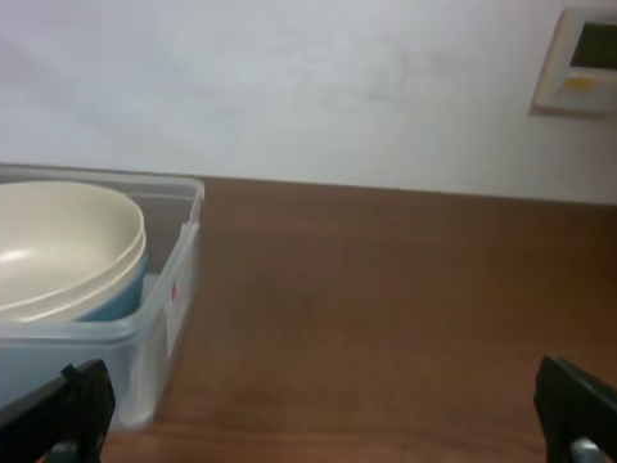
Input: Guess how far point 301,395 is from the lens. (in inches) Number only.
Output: 11.8
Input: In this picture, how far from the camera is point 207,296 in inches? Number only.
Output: 15.2
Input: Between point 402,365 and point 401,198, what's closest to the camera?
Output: point 402,365
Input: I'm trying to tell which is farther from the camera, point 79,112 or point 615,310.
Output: point 79,112
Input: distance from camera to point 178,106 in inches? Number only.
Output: 22.7
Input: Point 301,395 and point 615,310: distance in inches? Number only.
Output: 13.5
